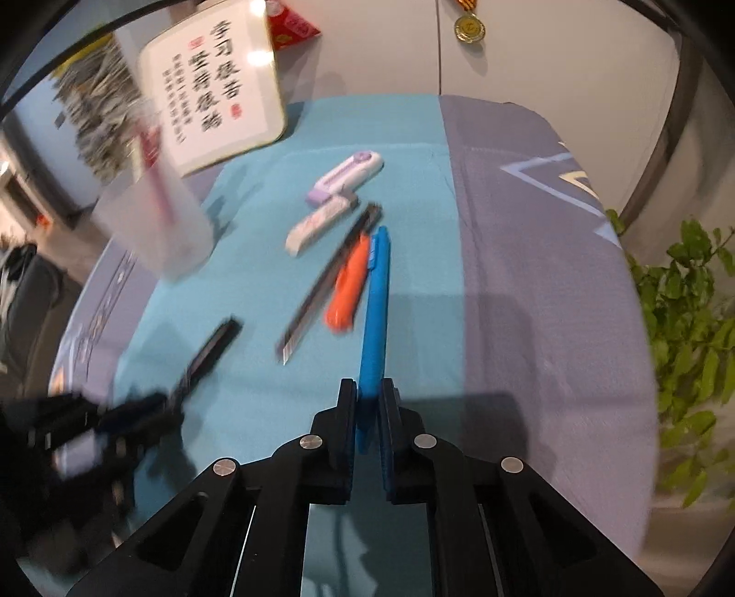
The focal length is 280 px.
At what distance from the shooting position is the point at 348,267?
170mm

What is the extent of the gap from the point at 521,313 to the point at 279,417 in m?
0.152

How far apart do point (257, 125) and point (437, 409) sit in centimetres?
34.7

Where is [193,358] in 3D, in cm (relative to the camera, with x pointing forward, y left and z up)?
(16.5, 11.6, -3.0)

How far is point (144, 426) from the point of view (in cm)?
11.4

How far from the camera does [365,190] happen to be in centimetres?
21.7

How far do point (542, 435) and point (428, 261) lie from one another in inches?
4.93

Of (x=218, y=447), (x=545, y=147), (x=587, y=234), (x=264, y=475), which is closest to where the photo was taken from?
(x=264, y=475)

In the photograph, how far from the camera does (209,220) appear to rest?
234 millimetres

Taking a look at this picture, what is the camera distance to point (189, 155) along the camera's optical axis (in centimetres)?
27.6

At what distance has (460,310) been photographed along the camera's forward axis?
0.520 feet

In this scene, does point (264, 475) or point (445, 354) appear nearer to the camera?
point (264, 475)

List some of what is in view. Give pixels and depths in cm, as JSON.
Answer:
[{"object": "blue pen", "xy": [375, 298], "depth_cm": 15.8}, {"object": "white eraser", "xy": [317, 225], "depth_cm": 19.1}, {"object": "orange marker", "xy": [346, 294], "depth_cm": 16.2}, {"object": "purple correction tape", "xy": [345, 176], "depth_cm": 21.0}, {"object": "thin knife cutter", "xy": [328, 280], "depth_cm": 17.3}]

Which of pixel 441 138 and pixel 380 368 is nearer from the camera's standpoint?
pixel 380 368

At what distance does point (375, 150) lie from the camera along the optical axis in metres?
0.246

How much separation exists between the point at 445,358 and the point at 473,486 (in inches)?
3.41

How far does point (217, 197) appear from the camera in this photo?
249mm

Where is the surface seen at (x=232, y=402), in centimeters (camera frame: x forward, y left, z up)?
(14.8, 7.8, -5.2)
